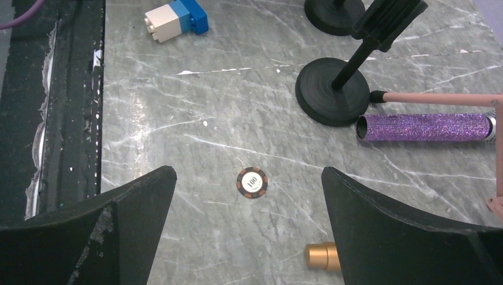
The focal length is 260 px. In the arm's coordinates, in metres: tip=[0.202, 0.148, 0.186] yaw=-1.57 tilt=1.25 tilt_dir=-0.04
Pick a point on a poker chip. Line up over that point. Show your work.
Poker chip: at (252, 178)
Where the gripper would land: (233, 211)
Gap right in the image: about 0.023 m
Gap up in the image: about 0.041 m
Image right, in the arm's axes = (cos(yaw), sin(yaw)) = (cos(-1.57), sin(-1.57)) = (0.001, -1.000)
Image up, in the arm's axes = (-sin(yaw), cos(yaw)) = (1.000, 0.001)
Move = gap right * image right + gap up * image up = 0.023 * (0.001, -1.000) + 0.041 * (1.000, 0.001) = (0.041, -0.023) m
Target = tip + move = (0.202, 0.148) + (0.041, -0.023) = (0.243, 0.125) m
Length of the move = sqrt(0.041^2 + (-0.023)^2) = 0.047 m
Lined up already (within 0.02 m)? 0.047 >= 0.02, so no
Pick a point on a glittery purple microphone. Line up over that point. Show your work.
Glittery purple microphone: at (432, 127)
Where the gripper would land: (233, 211)
Gap right in the image: about 0.271 m
Gap up in the image: about 0.112 m
Image right, in the arm's axes = (cos(yaw), sin(yaw)) = (cos(-1.57), sin(-1.57)) = (0.001, -1.000)
Image up, in the arm's axes = (-sin(yaw), cos(yaw)) = (1.000, 0.001)
Move = gap right * image right + gap up * image up = 0.271 * (0.001, -1.000) + 0.112 * (1.000, 0.001) = (0.112, -0.271) m
Target = tip + move = (0.202, 0.148) + (0.112, -0.271) = (0.314, -0.123) m
Length of the move = sqrt(0.112^2 + (-0.271)^2) = 0.293 m
Lined up already (within 0.02 m)? 0.293 >= 0.02, so no
